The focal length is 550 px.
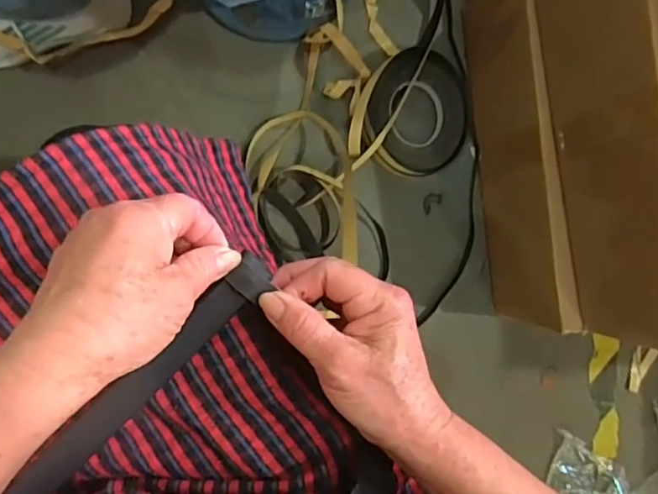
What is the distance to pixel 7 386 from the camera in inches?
7.83

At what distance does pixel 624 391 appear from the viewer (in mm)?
860

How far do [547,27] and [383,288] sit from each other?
0.47 metres

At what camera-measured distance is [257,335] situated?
315 mm

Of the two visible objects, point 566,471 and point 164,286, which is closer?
point 164,286

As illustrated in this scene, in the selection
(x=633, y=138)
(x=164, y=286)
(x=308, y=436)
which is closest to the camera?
(x=164, y=286)

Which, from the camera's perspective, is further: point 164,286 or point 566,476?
point 566,476

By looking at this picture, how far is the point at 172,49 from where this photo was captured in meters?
0.73

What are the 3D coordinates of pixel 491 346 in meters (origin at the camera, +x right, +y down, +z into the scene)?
(0.233, 0.143, 0.808)

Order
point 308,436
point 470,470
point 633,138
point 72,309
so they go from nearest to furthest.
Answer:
point 72,309 → point 470,470 → point 308,436 → point 633,138

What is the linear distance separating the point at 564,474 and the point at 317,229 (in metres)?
0.51

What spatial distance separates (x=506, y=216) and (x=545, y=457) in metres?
0.37

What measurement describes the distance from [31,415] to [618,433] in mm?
884

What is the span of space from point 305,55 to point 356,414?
0.59m

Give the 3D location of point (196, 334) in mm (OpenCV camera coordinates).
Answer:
(-73, 48, 303)

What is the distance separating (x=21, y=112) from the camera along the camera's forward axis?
703 millimetres

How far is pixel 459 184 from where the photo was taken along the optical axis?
2.598 feet

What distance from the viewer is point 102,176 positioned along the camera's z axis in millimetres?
302

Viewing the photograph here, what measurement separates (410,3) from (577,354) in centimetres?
56.8

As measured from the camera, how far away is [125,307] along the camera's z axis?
0.22 metres

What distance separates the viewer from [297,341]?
283 millimetres

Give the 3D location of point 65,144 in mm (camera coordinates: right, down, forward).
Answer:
(-146, -57, 301)

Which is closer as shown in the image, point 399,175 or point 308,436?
point 308,436
